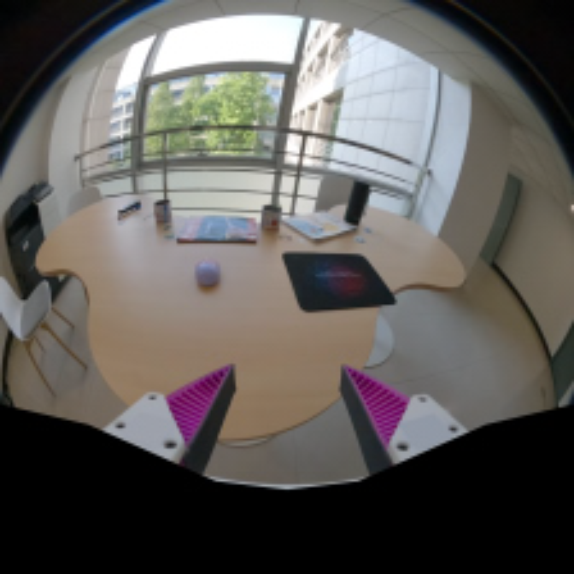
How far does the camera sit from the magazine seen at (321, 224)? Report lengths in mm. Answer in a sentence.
The magazine seen at (321, 224) sits 905 millimetres from the camera.
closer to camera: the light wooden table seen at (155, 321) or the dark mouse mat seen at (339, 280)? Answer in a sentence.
Of the light wooden table seen at (155, 321) and the dark mouse mat seen at (339, 280), the lower depth value goes to the light wooden table.
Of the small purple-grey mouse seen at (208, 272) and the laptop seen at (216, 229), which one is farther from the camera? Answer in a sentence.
When the laptop seen at (216, 229) and the small purple-grey mouse seen at (208, 272) are compared by camera distance, the farther is the laptop.
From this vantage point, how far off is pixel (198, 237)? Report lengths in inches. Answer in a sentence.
From the lens, pixel (198, 237) is about 27.7 inches away.
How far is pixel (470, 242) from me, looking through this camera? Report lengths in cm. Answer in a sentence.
The camera sees pixel (470, 242) at a depth of 178.8 centimetres.
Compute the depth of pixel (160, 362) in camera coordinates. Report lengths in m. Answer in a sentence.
Measured from the camera, pixel (160, 362) is 0.351 metres away.
